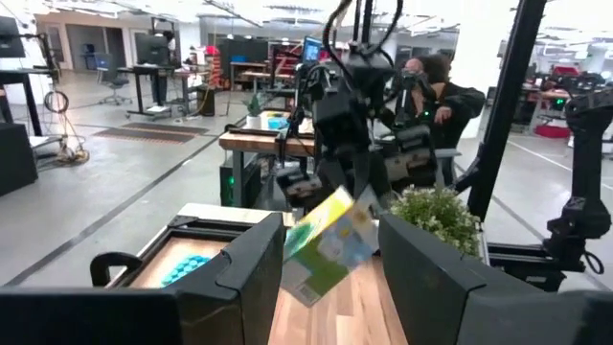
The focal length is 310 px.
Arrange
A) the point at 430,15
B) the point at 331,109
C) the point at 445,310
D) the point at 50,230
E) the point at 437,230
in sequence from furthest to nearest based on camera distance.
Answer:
the point at 430,15 > the point at 50,230 > the point at 437,230 > the point at 331,109 > the point at 445,310

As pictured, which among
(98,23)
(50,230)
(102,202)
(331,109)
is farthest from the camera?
(98,23)

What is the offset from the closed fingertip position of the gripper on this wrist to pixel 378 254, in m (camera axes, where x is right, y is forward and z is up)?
(0.162, 0.652, -0.176)

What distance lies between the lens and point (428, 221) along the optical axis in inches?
21.98

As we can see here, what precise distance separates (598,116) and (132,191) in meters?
3.32

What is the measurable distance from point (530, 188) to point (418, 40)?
2.74 metres

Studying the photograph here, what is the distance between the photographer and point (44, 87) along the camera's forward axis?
366.3 centimetres

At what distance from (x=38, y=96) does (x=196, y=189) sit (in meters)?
2.42

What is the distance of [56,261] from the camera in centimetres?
198.0

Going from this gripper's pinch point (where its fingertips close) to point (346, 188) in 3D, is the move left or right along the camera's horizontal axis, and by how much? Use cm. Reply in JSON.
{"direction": "right", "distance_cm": 3.5}

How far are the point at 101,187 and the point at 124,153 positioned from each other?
1085 millimetres

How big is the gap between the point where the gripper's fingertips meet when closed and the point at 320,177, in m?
0.28

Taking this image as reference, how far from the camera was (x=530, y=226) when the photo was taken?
9.194ft

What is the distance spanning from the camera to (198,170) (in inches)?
142.14

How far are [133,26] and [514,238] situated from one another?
6360 millimetres

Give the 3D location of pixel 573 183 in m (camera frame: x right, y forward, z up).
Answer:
(0.607, 0.703, -0.019)

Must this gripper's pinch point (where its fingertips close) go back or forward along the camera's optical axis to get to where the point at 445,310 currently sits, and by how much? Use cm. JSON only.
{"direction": "back", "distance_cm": 4.5}

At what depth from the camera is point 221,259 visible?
70mm

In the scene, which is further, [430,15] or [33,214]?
[430,15]

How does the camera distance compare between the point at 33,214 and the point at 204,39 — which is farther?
the point at 204,39

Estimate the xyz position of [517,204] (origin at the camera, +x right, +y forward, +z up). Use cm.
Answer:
(220.1, 323.6, -31.0)

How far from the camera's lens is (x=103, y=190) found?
2.99m

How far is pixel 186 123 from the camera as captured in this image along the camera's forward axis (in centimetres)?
543.2

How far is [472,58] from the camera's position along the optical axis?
184.02 inches

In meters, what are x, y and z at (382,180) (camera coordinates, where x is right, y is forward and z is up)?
(0.084, 0.351, -0.006)

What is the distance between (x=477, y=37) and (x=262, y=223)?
555.4 centimetres
